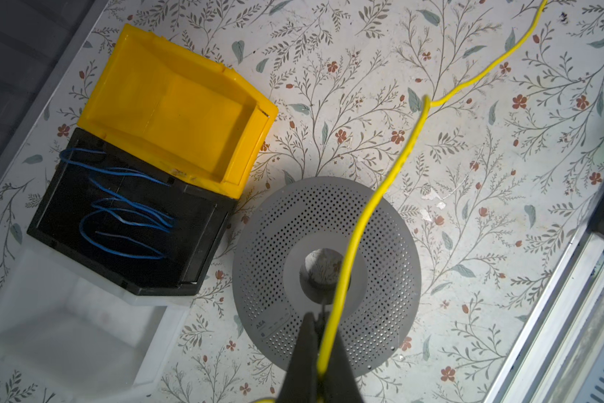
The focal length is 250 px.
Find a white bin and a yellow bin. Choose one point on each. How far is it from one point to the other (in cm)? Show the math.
White bin: at (90, 338), depth ≈ 31.3 cm
Yellow bin: at (173, 107), depth ≈ 34.1 cm
Difference in the image plane ≈ 29.7 cm
Depth difference = 34.1 − 31.3 = 2.8 cm
Distance = √(difference in the image plane² + depth difference²) = √(29.7² + 2.8²) = 29.8 cm
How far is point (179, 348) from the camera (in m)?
0.33
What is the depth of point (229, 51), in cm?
34.5
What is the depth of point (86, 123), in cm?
26.6
